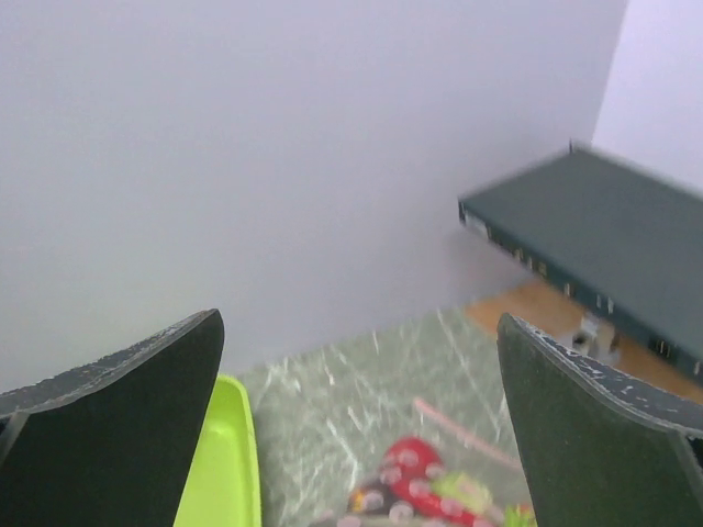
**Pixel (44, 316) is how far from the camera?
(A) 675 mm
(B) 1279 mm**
A

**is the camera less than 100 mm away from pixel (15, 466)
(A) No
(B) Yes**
B

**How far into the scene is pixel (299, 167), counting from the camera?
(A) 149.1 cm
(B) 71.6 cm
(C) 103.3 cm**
B

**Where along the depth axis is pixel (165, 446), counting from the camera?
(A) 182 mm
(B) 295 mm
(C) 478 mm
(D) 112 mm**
D

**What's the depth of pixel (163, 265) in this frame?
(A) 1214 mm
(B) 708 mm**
B

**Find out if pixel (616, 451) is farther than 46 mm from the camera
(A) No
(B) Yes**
B

